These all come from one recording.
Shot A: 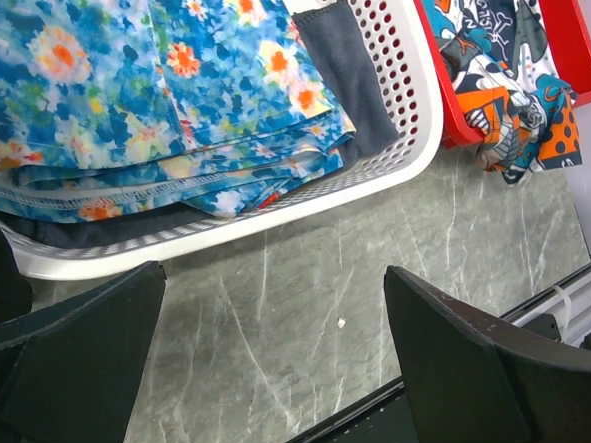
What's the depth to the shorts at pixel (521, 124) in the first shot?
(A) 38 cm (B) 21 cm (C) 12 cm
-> A
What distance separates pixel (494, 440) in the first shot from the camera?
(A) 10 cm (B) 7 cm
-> B
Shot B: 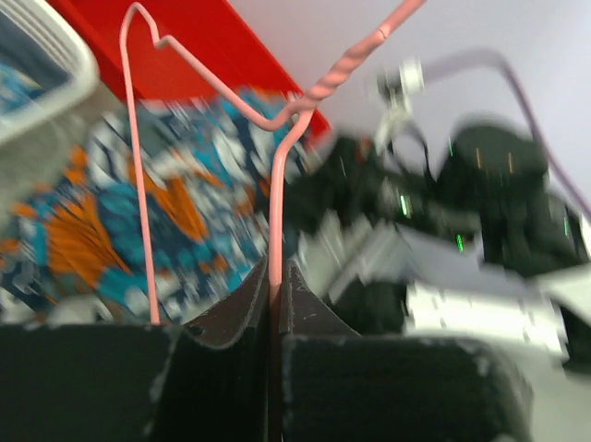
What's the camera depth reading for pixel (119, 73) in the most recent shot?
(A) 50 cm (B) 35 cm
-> A
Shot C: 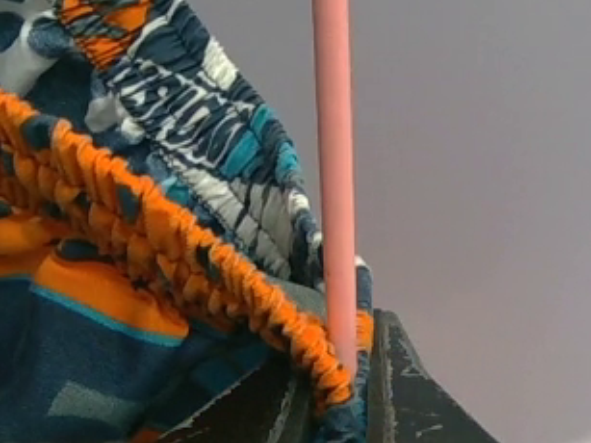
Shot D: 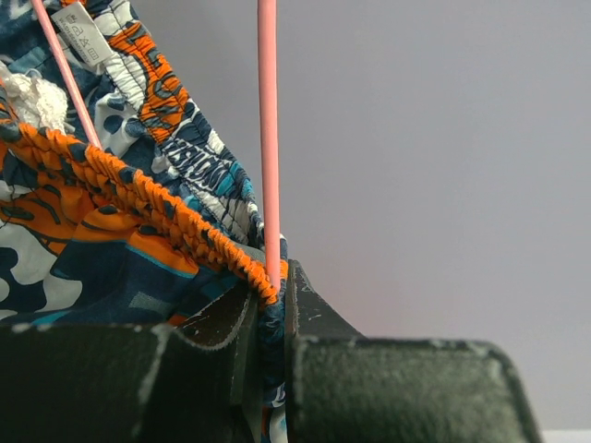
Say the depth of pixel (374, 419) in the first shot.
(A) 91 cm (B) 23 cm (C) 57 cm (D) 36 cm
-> D
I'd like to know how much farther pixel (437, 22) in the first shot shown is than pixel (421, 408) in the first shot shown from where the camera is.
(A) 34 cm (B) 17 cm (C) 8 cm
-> A
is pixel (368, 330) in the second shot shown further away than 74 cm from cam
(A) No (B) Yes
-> A
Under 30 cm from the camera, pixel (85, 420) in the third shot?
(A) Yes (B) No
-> A
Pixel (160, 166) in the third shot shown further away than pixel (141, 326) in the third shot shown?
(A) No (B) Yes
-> B
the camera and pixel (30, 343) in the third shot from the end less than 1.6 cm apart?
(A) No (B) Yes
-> A
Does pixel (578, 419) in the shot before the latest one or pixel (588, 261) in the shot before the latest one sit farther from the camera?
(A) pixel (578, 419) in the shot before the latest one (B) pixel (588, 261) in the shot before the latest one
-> A
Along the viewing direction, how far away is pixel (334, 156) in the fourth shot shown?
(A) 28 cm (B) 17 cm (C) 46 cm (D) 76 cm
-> C
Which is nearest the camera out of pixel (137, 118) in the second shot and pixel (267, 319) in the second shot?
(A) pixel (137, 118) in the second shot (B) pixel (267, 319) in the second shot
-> B
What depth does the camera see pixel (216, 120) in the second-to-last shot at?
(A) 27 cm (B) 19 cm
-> B
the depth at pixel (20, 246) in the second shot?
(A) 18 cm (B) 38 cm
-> B
